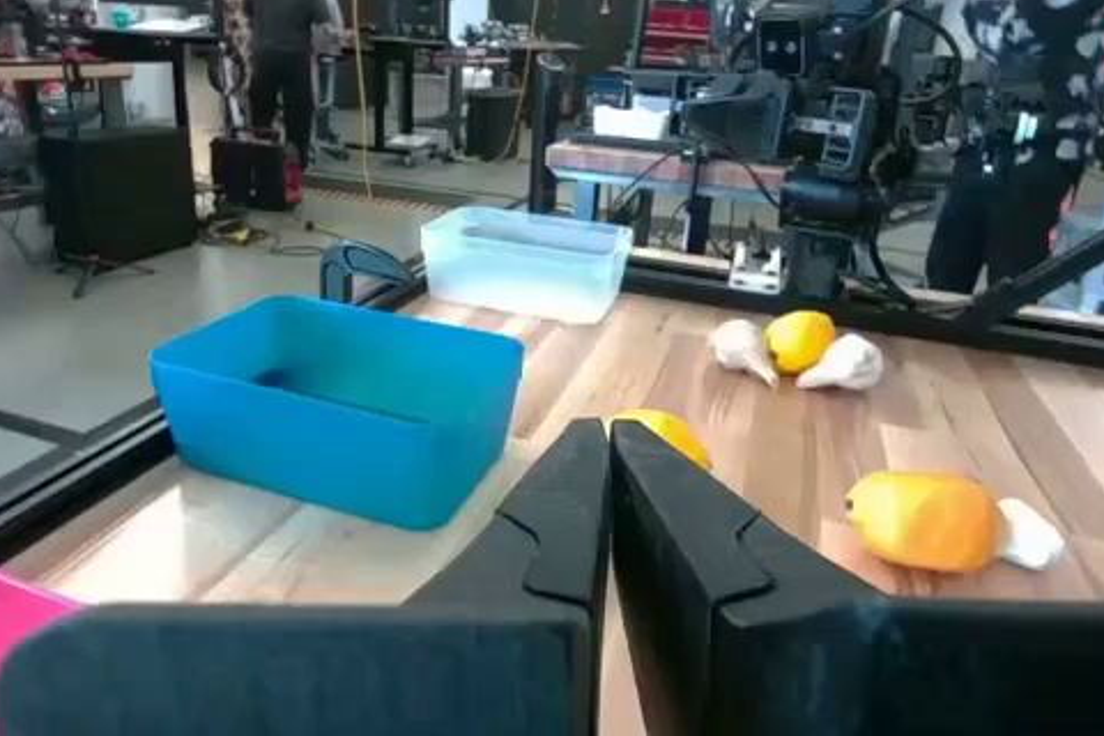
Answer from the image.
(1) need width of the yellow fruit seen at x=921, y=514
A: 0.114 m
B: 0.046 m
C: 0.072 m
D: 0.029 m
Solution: B
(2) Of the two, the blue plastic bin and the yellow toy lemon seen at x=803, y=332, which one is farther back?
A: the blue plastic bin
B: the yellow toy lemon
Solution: B
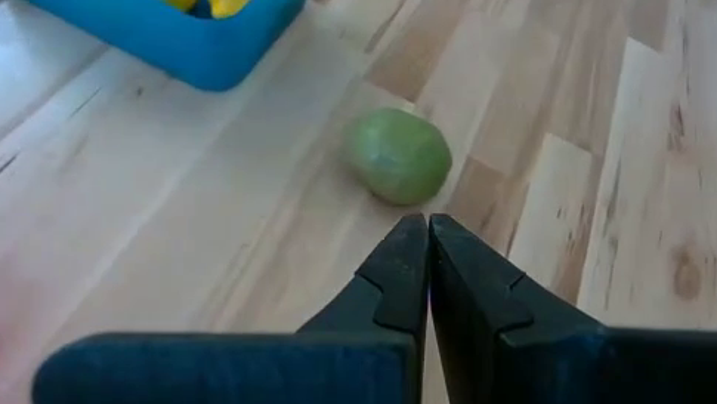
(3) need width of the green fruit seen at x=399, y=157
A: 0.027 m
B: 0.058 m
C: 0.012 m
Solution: B
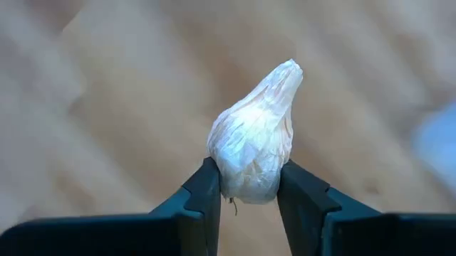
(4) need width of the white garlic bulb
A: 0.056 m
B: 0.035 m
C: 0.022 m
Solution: B
